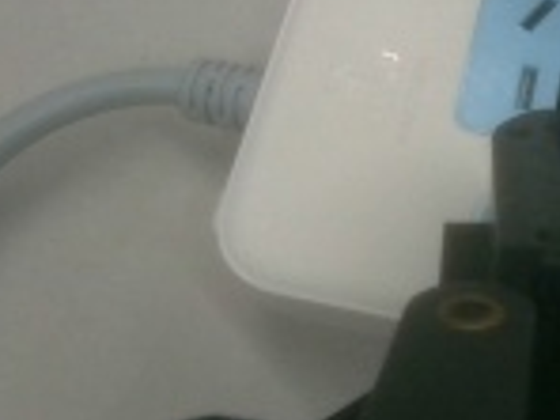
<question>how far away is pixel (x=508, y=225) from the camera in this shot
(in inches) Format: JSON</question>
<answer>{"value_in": 3.0}</answer>
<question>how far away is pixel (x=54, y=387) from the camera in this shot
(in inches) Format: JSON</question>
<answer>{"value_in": 6.5}</answer>
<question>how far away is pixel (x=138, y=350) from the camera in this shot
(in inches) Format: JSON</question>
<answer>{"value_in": 6.4}</answer>
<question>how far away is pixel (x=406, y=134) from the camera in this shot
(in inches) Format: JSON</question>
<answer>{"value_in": 5.2}</answer>
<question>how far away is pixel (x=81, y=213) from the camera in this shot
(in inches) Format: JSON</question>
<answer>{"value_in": 6.8}</answer>
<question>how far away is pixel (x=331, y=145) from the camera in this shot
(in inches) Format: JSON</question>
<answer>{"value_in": 5.3}</answer>
